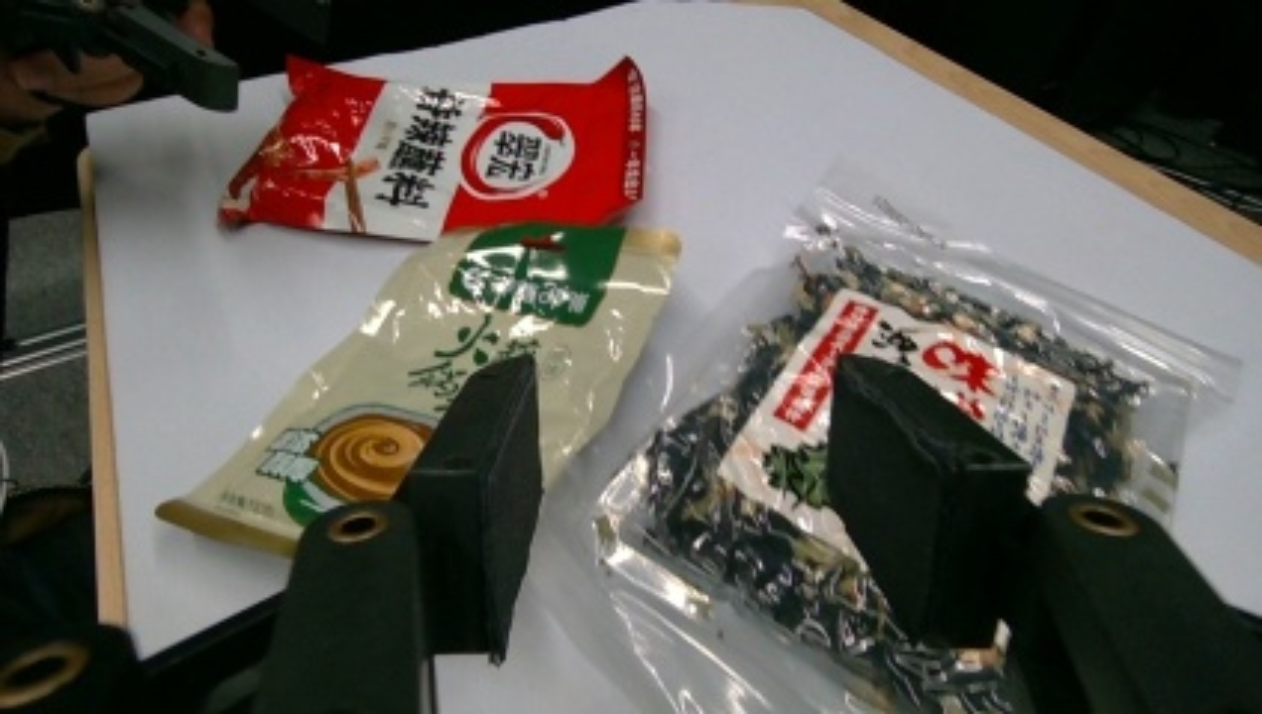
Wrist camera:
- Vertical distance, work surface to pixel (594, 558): 0 millimeters
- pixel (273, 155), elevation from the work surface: 24 millimeters
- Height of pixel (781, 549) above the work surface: 16 millimeters
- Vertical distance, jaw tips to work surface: 122 millimeters
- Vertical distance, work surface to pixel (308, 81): 20 millimeters
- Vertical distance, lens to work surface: 212 millimeters
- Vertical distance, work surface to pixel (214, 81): 90 millimeters
